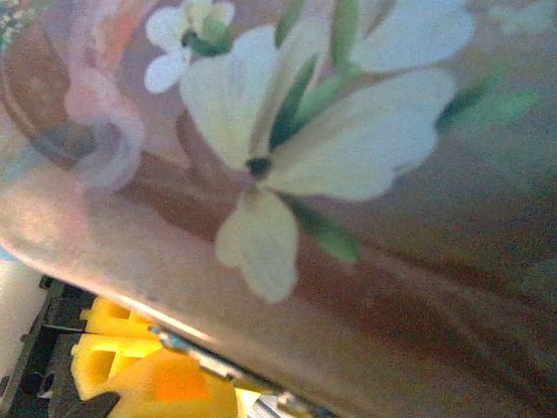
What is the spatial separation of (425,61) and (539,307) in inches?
1.41

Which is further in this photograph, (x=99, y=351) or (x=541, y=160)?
(x=99, y=351)

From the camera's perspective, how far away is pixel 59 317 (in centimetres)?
13.8

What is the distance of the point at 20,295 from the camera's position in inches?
5.44

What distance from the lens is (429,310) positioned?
0.051 meters

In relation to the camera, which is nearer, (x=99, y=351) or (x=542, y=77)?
(x=542, y=77)

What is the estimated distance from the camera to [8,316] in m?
0.134

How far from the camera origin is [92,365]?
4.98 inches

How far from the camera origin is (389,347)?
52 mm

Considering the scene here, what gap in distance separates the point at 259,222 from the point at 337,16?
3.2 centimetres

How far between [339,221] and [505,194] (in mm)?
22

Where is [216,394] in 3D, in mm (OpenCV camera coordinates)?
(-10, 30, 63)

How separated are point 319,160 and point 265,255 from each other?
1.5cm

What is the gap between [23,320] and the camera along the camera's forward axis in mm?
139

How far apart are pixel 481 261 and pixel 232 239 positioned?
3.4 centimetres

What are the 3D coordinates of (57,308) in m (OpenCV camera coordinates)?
(-0.078, 0.035, 0.140)

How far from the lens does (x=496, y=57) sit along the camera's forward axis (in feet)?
0.173

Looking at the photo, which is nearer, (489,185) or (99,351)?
(489,185)

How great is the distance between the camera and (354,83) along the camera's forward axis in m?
0.056

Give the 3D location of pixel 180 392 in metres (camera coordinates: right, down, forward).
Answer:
(-0.018, 0.034, 0.073)

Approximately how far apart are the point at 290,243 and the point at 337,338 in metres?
0.014
